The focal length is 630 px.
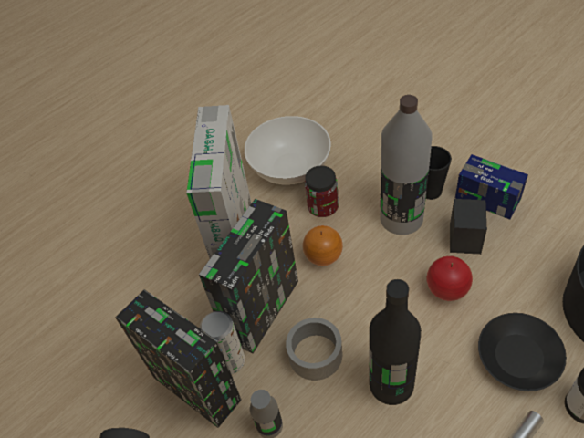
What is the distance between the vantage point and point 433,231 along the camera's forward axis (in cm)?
124.3

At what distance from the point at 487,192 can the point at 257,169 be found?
480 millimetres

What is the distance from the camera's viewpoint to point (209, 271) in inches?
38.26

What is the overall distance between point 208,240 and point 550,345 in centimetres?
61.1

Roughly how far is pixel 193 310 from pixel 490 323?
537 mm

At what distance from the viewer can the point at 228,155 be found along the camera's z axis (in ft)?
3.522

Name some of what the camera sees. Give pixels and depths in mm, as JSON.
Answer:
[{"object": "plate", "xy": [522, 351], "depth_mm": 1063}, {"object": "jar", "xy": [321, 191], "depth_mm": 1225}, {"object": "box", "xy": [181, 357], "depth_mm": 890}]

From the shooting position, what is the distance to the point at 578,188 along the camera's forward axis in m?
1.274

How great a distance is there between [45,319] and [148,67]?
2.430ft

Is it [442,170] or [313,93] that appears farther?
[313,93]

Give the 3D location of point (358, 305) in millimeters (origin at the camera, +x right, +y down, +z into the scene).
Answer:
(122, 159, 1157)

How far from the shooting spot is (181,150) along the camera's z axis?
1.454 meters

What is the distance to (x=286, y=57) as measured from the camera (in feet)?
5.340

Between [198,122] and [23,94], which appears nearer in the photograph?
[198,122]

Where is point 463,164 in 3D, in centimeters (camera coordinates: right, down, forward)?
(36.9, -11.7, 134.4)

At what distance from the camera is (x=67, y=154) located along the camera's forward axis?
58.24 inches

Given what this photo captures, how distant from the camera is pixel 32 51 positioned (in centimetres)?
174.4
